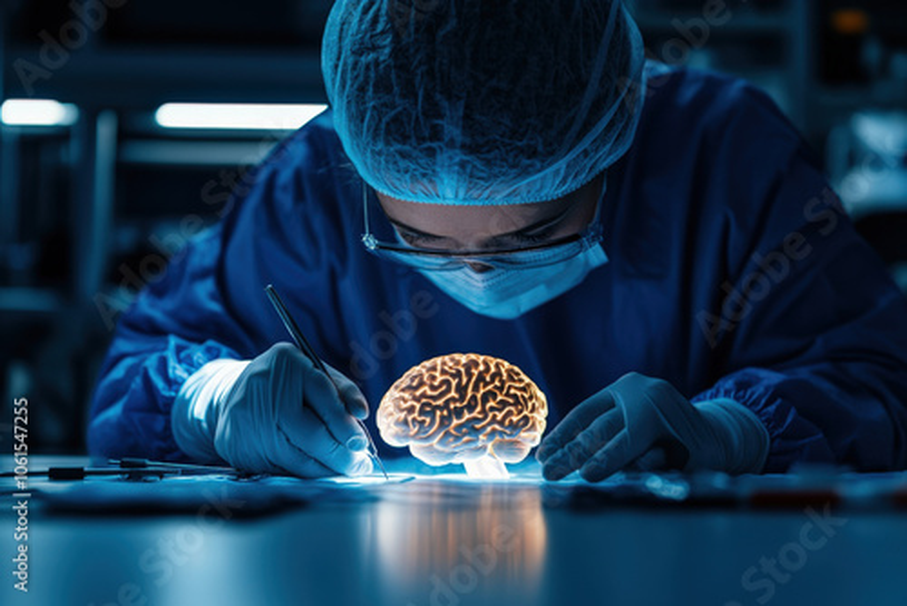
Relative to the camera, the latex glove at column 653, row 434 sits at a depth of 31.3 inches.
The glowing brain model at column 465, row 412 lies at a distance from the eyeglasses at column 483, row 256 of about 3.7 inches.
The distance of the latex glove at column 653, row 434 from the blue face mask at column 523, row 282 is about 5.7 inches.
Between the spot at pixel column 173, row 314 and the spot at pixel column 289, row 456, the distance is 8.9 inches.
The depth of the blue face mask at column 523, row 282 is 34.8 inches.
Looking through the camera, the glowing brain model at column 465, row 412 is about 33.0 inches away.
